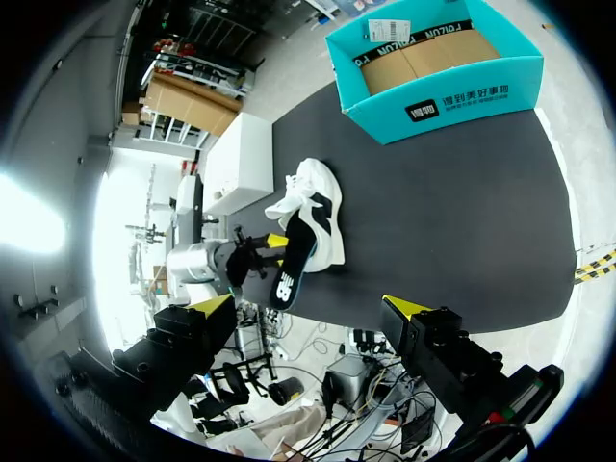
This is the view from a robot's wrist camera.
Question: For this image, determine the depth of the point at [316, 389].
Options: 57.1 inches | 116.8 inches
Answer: 57.1 inches

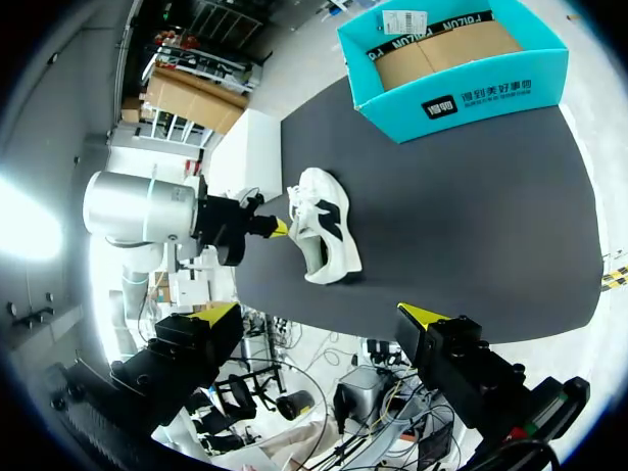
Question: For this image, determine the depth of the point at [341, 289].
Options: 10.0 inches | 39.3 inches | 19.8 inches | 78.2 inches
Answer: 19.8 inches

